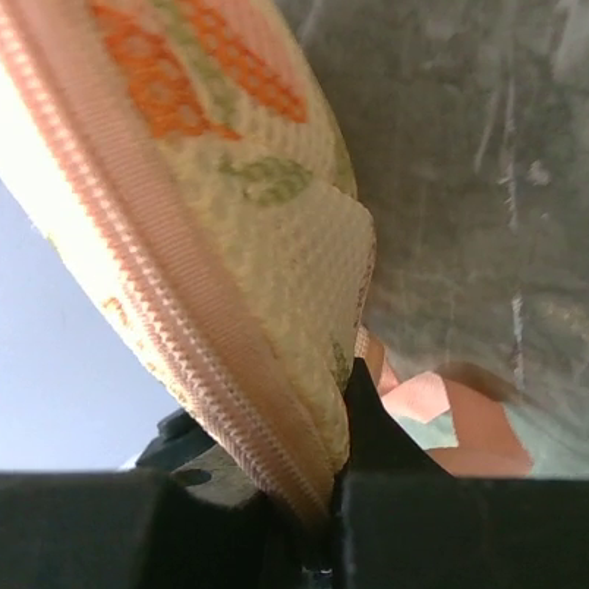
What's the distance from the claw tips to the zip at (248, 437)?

77 millimeters.

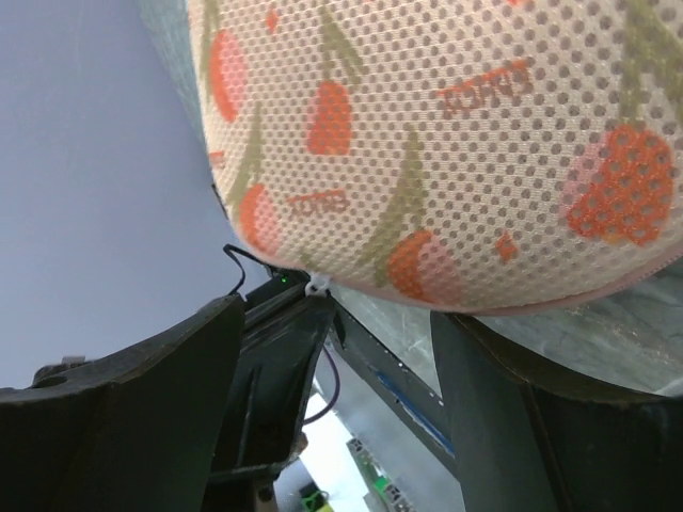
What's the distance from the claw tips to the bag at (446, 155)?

70 millimeters.

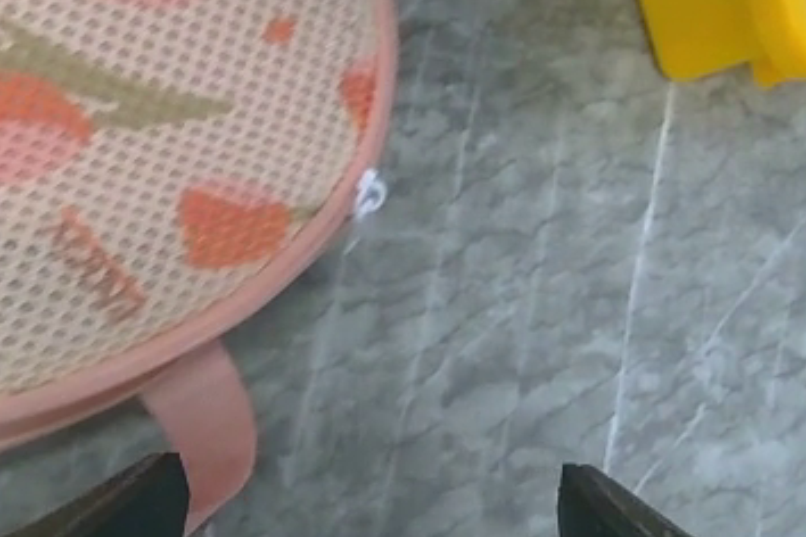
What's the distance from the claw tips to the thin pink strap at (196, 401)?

62 millimeters.

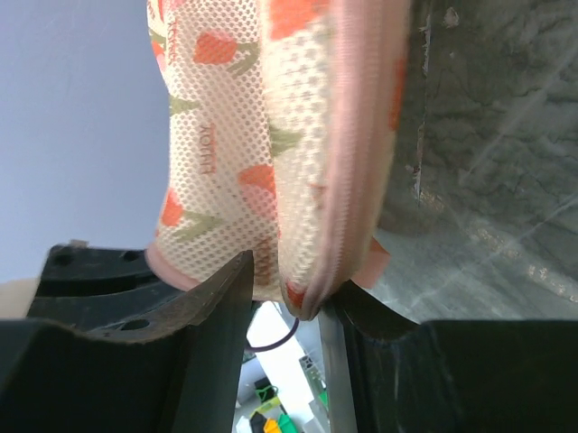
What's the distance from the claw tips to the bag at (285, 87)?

77 millimeters.

